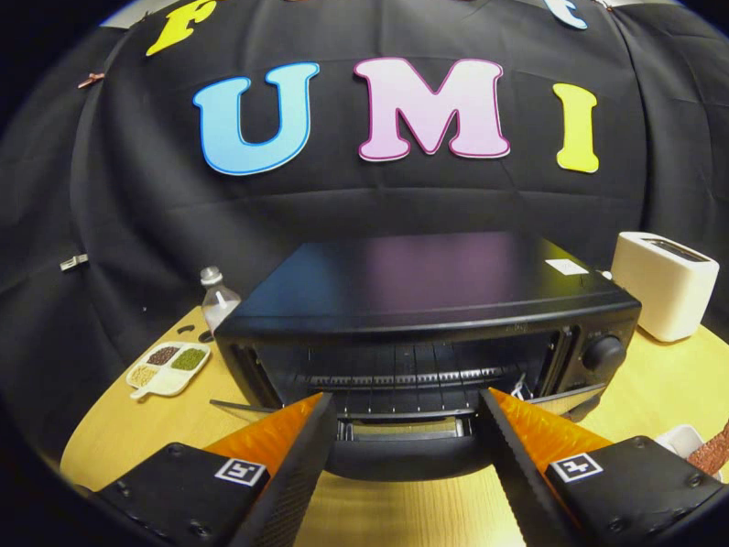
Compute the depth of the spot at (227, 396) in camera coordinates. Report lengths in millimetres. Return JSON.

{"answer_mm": 369}

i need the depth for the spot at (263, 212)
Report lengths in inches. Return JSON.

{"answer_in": 26.5}

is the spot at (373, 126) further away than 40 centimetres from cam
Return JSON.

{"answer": true}

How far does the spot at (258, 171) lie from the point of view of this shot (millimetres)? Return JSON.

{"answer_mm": 634}

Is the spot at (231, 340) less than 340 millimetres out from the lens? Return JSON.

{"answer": true}

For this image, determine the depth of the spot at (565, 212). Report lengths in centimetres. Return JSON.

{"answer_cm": 64.1}

